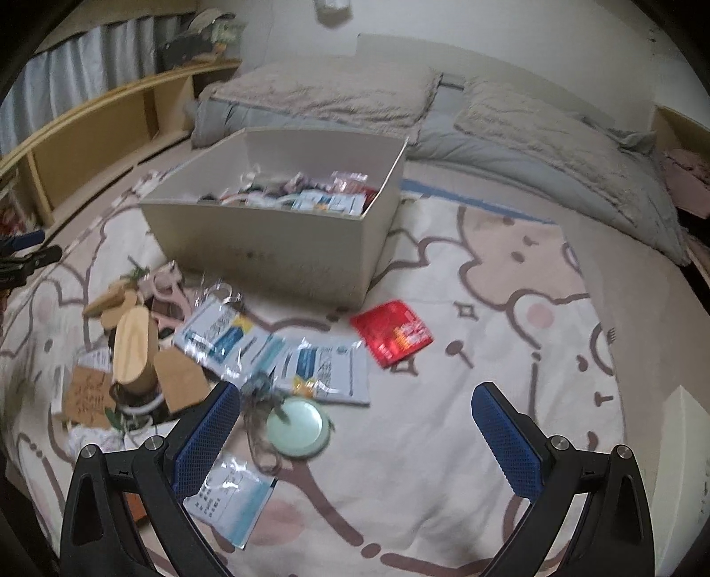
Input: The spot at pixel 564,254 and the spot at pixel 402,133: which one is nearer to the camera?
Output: the spot at pixel 564,254
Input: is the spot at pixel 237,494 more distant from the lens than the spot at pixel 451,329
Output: no
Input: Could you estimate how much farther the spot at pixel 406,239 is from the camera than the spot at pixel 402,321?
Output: 8.9 cm
